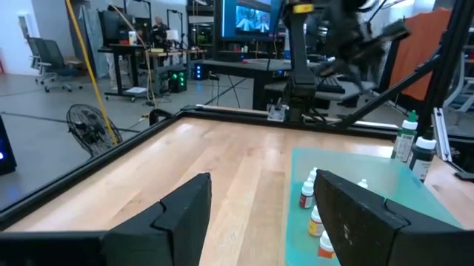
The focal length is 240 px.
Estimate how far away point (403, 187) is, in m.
0.39
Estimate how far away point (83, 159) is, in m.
2.31
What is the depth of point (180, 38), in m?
4.41
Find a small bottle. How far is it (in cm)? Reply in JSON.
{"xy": [306, 191], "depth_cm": 37.2}
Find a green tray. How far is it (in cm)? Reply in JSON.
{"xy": [392, 181], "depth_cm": 41.7}
